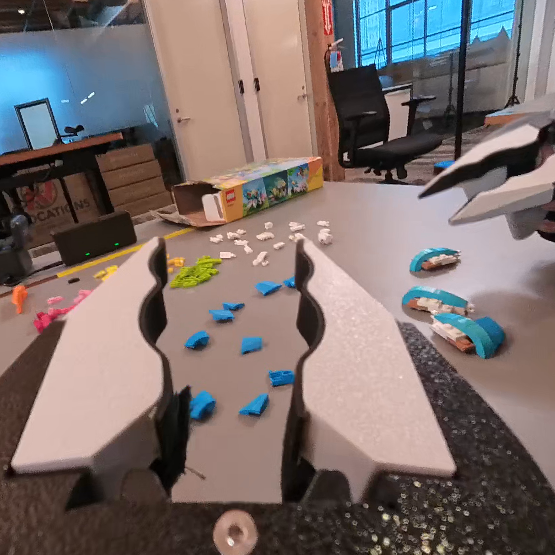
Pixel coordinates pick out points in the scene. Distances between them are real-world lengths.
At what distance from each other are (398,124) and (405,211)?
445.5 centimetres

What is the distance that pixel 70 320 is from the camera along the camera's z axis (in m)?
0.086

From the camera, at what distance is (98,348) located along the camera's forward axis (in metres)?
0.079

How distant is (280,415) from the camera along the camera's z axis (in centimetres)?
23.2

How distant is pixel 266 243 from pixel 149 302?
0.440 metres

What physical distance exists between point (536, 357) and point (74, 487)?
28.0cm

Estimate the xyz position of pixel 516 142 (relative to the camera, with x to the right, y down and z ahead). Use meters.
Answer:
(0.189, -0.109, 0.326)

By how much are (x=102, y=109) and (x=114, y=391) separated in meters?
4.283

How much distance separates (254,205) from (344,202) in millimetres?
162

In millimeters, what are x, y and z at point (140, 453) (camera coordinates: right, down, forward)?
(-26, 33, 66)

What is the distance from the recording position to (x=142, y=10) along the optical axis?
356.7cm

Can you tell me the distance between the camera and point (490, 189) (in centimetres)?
34.8

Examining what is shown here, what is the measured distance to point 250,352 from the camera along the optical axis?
0.967 ft

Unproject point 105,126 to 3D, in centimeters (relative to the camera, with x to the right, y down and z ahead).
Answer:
(-179.8, -156.3, 361.8)

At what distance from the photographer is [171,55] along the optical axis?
3868 millimetres

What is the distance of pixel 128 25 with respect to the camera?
11.602 ft

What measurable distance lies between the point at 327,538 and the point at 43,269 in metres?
0.635

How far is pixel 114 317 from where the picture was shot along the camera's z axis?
3.49 inches
